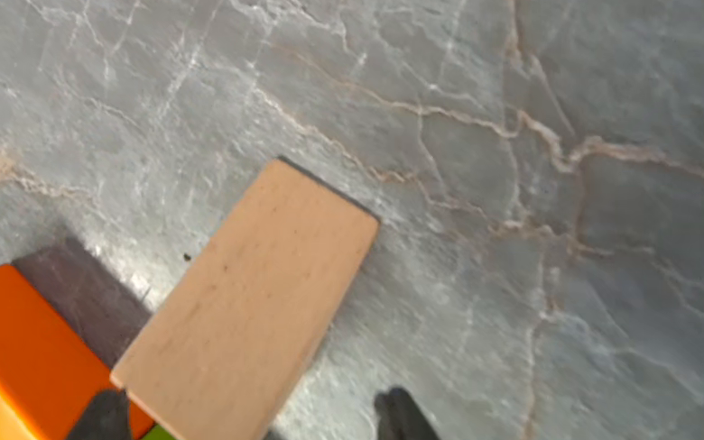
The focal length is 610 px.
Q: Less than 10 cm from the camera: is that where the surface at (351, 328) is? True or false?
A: False
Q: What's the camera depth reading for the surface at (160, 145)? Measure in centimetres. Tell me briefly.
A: Estimated at 15.1 cm.
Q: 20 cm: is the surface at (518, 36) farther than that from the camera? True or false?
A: False
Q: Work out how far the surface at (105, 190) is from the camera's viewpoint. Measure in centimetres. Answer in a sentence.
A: The depth is 15.6 cm.
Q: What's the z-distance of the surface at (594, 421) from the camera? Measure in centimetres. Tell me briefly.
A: About 14.0 cm from the camera.
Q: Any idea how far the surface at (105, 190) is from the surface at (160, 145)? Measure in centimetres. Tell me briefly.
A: roughly 2.1 cm
